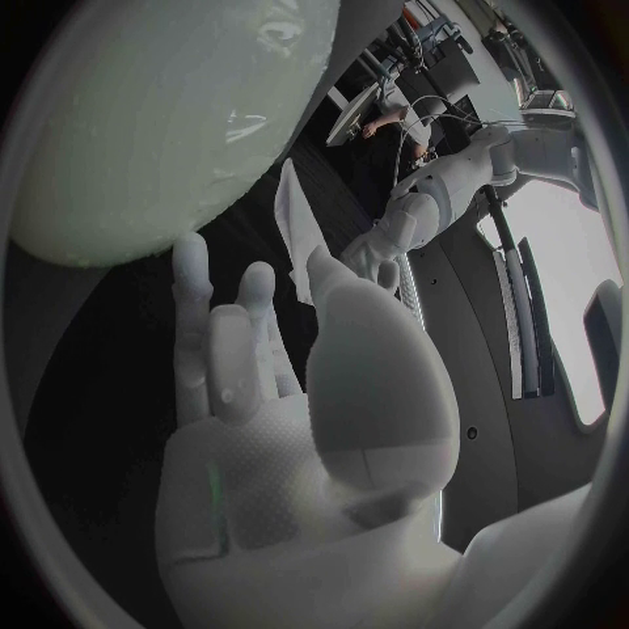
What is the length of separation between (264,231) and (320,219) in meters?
0.668

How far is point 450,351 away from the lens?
47.40 inches

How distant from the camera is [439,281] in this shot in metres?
1.626

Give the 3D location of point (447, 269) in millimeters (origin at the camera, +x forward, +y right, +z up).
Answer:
(1582, 1525, 395)

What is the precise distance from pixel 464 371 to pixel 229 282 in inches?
62.83

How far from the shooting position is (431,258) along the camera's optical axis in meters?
1.868

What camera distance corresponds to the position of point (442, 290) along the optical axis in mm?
1544

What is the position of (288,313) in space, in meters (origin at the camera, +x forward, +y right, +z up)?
(0.734, -0.088, 0.000)

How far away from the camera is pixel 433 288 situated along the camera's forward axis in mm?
1663

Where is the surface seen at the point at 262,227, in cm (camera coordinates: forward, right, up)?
(80.5, -23.1, 33.9)

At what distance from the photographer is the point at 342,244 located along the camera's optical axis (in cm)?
145.2

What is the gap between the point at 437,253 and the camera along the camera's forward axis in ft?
5.947

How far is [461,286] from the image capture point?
134.1cm

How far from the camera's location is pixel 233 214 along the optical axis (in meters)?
0.697
